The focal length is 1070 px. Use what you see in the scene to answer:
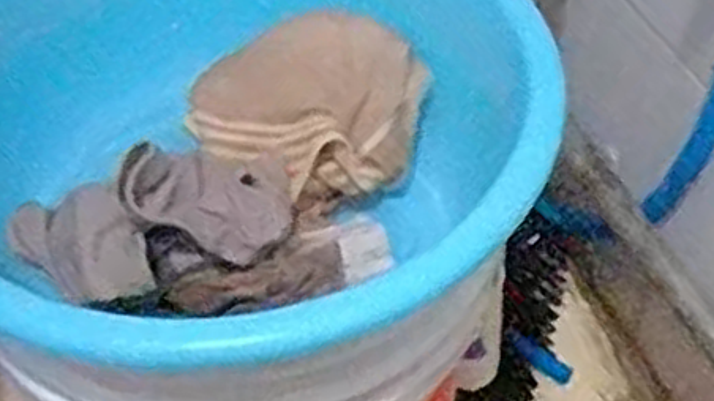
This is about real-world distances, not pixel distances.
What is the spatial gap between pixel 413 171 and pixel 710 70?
0.225 meters

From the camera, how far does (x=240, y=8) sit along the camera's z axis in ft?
2.205

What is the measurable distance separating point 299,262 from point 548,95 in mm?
152

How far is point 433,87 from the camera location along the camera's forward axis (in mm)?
631

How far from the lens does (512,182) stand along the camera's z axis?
49.7 centimetres

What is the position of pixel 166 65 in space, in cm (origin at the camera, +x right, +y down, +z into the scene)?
(-11.7, -8.4, 66.6)

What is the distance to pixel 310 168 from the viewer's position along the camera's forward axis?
0.594 meters

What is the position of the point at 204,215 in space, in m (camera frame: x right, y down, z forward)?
(-0.075, 0.007, 0.535)

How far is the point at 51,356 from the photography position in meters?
0.460

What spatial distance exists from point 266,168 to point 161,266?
0.092 meters

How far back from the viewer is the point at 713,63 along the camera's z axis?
0.691 meters

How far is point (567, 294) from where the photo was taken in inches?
38.53

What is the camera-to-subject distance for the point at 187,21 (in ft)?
2.176

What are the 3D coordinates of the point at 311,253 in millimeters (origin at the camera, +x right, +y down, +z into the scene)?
(-23, 27, 554)

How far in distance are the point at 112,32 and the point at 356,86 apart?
0.500 ft

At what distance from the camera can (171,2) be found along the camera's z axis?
2.151 ft
